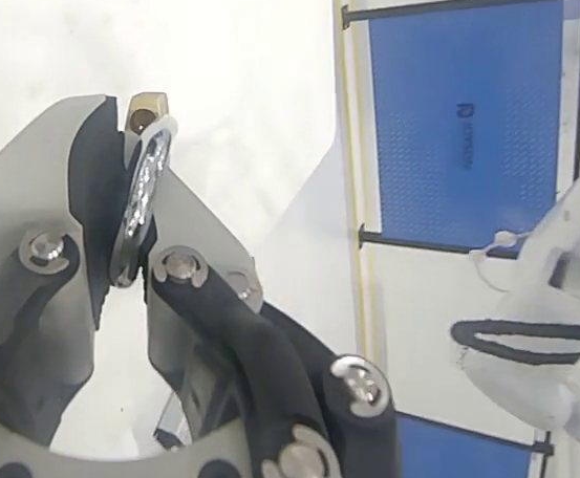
The distance from the camera to the spot at pixel <409, 235> is 3.72 metres.
The distance from the camera to the spot at pixel <373, 163> is 3.54 metres.
The distance from the camera to the spot at pixel <565, 93> is 2.98 metres.
The distance from the camera to the spot at pixel <480, 124> is 3.19 metres.
The distance from the camera to the spot at pixel <514, 194> is 3.37 metres.
